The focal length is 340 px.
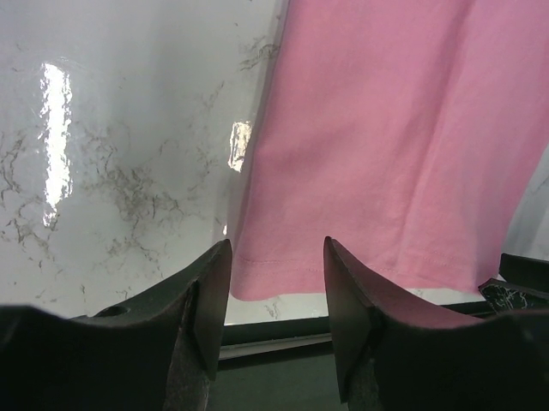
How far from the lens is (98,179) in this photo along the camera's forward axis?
0.478ft

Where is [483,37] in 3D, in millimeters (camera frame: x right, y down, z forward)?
(126, -105, 205)

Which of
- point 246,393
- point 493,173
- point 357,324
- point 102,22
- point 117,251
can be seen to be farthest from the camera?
point 493,173

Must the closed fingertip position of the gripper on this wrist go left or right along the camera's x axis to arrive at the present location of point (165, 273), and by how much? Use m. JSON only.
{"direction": "left", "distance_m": 0.056}

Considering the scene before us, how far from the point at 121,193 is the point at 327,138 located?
0.107m

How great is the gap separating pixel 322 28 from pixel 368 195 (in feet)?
0.319

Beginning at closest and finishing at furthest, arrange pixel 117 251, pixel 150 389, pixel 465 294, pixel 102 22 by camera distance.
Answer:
pixel 150 389 < pixel 102 22 < pixel 117 251 < pixel 465 294

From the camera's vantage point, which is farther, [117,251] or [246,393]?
[246,393]

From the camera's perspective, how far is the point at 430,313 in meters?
0.070

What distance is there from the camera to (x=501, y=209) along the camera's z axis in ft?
0.862

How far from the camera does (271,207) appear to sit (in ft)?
0.595

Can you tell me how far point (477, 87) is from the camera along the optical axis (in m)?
0.215

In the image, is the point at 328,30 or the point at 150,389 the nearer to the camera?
the point at 150,389

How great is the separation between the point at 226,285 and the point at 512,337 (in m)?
0.115

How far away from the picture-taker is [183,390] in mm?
77

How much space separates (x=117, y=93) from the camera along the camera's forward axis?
139mm

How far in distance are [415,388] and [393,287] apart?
3.8cm

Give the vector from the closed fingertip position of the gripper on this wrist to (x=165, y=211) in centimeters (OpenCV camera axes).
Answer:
(-5.3, -1.6, 1.2)

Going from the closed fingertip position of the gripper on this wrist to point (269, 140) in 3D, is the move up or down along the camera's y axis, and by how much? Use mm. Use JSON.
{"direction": "up", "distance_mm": 52}

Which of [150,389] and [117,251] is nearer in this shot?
[150,389]

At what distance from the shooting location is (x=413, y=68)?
192mm

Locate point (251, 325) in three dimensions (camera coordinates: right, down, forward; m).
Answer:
(-0.017, 0.072, 0.204)

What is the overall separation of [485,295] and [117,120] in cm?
26.2

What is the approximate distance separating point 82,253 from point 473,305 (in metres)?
0.300

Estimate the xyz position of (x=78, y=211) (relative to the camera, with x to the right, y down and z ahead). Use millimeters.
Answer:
(-88, 2, 146)

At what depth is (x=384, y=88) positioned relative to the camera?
0.188 m

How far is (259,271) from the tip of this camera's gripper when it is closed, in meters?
0.040
